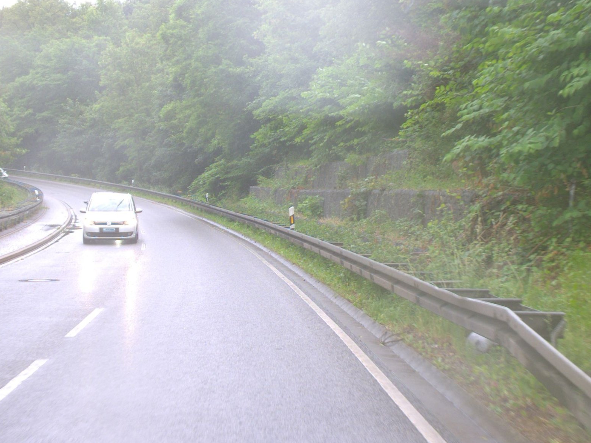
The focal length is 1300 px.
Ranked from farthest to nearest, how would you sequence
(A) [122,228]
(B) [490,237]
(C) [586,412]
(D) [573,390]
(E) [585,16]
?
(A) [122,228]
(B) [490,237]
(E) [585,16]
(D) [573,390]
(C) [586,412]

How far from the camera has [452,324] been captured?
518 inches

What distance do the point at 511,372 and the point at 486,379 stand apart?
14.6 inches

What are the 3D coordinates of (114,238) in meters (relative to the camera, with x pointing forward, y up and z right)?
(42.74, -0.54, -5.98)

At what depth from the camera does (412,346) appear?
13479 millimetres

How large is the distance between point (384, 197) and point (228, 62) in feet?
136

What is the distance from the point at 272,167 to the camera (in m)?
65.8

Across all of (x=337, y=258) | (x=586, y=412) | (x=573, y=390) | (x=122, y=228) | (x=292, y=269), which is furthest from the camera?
(x=122, y=228)

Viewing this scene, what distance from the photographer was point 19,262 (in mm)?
32139

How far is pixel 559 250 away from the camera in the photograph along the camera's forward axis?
1645 centimetres

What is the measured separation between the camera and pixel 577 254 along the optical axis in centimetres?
1590

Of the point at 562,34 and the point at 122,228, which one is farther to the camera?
the point at 122,228

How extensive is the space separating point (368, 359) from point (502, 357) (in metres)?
2.70

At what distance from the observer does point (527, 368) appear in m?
9.54

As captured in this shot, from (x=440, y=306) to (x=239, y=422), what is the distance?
4.48 meters

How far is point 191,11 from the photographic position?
237 feet

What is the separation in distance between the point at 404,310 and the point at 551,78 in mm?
4256

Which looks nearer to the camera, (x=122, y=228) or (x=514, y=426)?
(x=514, y=426)

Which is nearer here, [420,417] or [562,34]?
[420,417]

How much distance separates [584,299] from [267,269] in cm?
1574

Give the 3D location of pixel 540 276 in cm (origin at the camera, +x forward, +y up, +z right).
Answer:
(1645, -69, 310)

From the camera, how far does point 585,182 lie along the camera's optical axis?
1620cm

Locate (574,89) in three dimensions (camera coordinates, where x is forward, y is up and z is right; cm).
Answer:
(1702, 171, 366)
